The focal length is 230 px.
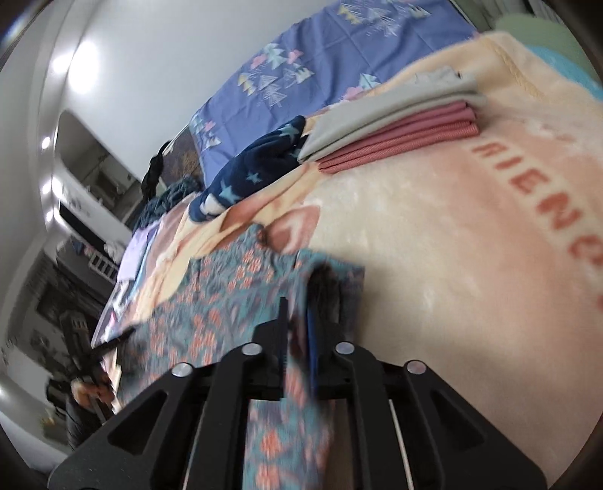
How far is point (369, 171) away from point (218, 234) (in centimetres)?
29.7

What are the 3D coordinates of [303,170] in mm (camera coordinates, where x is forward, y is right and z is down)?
(350, 9, -117)

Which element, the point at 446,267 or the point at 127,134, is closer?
the point at 446,267

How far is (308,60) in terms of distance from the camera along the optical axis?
740mm

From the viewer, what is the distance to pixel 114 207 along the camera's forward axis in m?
2.818

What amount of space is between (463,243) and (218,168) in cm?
113.7

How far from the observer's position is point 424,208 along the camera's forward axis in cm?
15.5

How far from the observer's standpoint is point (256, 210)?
1.194ft

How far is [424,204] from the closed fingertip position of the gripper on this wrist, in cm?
12.0

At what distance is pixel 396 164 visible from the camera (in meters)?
0.209

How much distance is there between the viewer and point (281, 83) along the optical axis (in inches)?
32.73

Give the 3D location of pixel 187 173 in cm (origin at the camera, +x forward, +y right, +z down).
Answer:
(126.2, -67.8, -44.0)

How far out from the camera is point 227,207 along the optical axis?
481 mm

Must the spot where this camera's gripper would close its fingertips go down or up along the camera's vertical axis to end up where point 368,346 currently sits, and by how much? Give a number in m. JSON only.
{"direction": "down", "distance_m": 0.024}

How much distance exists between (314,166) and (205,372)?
1.033ft

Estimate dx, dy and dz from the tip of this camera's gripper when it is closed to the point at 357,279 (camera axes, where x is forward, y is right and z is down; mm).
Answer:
(17, 37, -15)

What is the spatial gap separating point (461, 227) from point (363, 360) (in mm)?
110

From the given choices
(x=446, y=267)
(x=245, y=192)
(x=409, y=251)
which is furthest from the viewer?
(x=245, y=192)

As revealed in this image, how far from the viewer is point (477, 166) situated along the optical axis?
13.8 cm

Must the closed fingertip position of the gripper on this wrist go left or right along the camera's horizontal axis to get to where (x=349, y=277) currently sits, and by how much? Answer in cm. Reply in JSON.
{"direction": "right", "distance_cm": 3.2}

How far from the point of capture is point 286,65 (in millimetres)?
782

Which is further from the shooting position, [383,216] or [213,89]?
[213,89]

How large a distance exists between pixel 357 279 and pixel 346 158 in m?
0.163

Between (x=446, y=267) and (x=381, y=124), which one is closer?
(x=446, y=267)

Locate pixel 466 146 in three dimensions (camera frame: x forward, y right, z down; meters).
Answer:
(0.158, 0.155, -0.091)

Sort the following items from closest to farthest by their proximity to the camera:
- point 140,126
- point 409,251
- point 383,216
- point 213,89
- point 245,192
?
1. point 409,251
2. point 383,216
3. point 245,192
4. point 213,89
5. point 140,126

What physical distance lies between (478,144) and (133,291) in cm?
107.7
